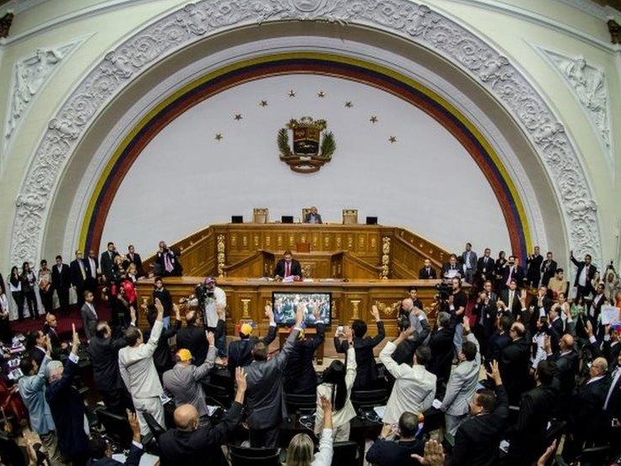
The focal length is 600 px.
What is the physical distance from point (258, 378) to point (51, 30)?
12047 millimetres

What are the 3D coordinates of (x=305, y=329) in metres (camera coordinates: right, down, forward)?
(-0.08, 1.65, 10.24)

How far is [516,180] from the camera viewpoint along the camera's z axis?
15.6 metres

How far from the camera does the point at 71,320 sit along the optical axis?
12.6 meters

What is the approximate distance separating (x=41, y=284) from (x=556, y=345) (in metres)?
10.7

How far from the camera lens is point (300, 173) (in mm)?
17222

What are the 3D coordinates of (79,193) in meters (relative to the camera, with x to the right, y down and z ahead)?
(-5.85, -0.99, 15.25)

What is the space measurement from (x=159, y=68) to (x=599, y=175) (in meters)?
11.0

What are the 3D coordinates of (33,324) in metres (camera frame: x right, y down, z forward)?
(-5.73, 1.90, 12.49)

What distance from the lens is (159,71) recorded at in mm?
15093

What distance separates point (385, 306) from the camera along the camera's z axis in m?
11.6

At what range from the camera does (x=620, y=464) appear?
19.8 ft

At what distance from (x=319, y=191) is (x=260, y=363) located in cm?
1189

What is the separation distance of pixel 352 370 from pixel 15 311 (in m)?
10.6

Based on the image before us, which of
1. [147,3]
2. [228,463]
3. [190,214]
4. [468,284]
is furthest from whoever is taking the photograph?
[190,214]

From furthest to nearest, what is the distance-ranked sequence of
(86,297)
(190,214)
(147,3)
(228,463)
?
(190,214), (147,3), (86,297), (228,463)

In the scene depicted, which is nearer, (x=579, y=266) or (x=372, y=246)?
(x=579, y=266)

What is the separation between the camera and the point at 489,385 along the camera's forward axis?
273 inches

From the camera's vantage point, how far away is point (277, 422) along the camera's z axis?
18.8 feet

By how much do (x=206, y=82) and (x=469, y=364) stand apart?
40.2 feet

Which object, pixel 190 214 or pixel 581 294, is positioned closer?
pixel 581 294

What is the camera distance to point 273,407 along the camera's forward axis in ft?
18.5
